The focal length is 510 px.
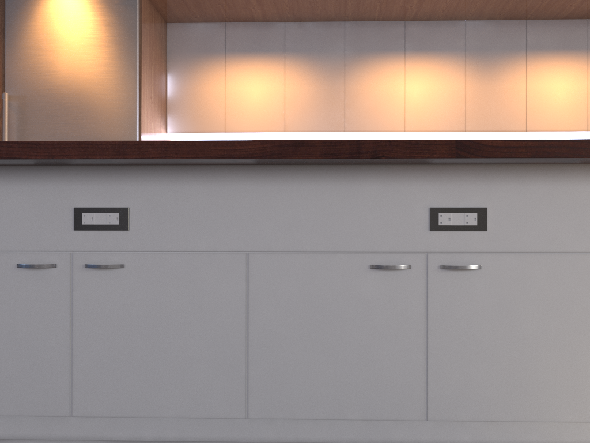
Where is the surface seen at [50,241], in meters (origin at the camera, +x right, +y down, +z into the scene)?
(-0.78, 0.03, 1.50)

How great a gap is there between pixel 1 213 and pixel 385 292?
45.2 inches

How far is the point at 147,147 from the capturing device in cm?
137

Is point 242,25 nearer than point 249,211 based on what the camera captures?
No

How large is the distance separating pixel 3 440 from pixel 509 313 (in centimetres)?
156

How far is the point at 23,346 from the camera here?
150 cm

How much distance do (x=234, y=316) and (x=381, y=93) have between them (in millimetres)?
3074

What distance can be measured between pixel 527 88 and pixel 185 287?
358 cm

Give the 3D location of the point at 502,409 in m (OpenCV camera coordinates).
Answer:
(0.53, 0.50, 1.46)

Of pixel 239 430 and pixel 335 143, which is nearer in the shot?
pixel 335 143

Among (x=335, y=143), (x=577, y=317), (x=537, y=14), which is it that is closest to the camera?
(x=335, y=143)

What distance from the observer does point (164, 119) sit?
4.13m

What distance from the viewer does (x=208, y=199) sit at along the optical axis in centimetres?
148

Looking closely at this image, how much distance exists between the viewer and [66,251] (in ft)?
4.91

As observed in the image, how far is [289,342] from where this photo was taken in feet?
4.85

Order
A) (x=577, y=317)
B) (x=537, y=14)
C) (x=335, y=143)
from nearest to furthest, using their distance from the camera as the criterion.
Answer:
(x=335, y=143) < (x=577, y=317) < (x=537, y=14)

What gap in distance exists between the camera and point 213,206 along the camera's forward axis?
1.48 metres

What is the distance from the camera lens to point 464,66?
13.5 feet

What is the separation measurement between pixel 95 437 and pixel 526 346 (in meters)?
1.27

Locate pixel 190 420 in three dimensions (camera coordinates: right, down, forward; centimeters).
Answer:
(-37, 55, 149)

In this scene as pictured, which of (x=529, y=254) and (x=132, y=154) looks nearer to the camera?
(x=132, y=154)

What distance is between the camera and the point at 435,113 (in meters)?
4.11

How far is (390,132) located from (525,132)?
1087mm
